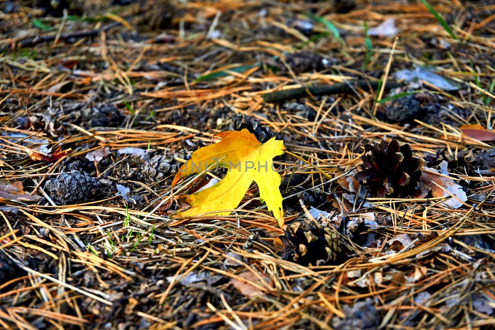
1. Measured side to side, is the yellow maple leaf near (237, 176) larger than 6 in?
Nope.
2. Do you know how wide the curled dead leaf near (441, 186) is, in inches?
1.0
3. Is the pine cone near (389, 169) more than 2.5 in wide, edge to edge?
Nope.
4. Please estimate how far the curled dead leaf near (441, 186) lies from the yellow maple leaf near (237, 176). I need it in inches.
5.9
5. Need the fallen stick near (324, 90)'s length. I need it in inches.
5.1
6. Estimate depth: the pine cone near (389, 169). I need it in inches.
17.5
